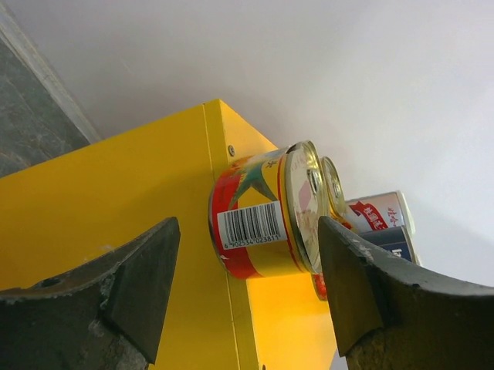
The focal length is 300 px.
| the tin at x=268, y=200 lateral offset | right by 1.0 centimetres |
